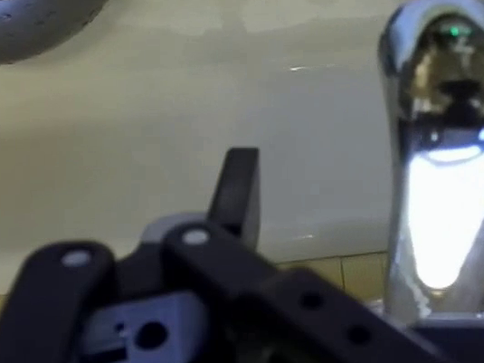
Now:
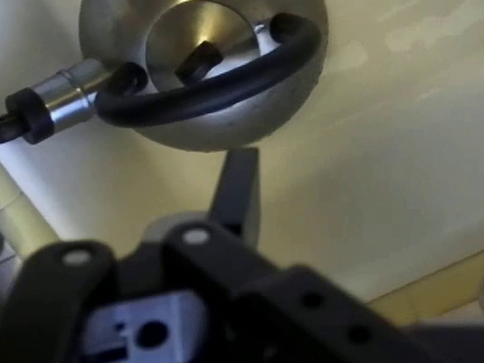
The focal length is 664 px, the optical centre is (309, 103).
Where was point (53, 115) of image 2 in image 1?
out of view
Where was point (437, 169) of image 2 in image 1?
[206, 163]
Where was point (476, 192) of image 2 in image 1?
hidden
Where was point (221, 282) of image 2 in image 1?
on the gripper
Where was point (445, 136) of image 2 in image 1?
[232, 130]
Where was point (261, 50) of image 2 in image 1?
out of view
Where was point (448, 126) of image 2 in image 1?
[239, 120]
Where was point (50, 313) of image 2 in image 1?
on the gripper
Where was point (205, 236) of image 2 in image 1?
on the gripper
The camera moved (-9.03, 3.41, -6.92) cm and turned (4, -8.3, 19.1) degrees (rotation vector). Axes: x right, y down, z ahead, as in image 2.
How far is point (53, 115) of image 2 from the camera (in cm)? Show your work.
In image 1: out of view, so can't triangulate
Depth ≈ 43.2 cm
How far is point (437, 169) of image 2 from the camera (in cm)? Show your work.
In image 1: (206, 163)
Lens distortion: small
Corrected for the turn = (206, 163) rotated by (-4, 8.3, -19.1) degrees = (334, 223)
Shift in x = 334 - 437 = -103 px
Pixels from centre = 334 - 309 = 25 px
Depth = (focal length * move right - pixels from centre * move ahead) / shift = (664 * (-9.03) - 25 * (-6.92)) / (-103) = (-5995.92 - (-173)) / (-103) = -5822.92 / (-103) = 56.5 cm
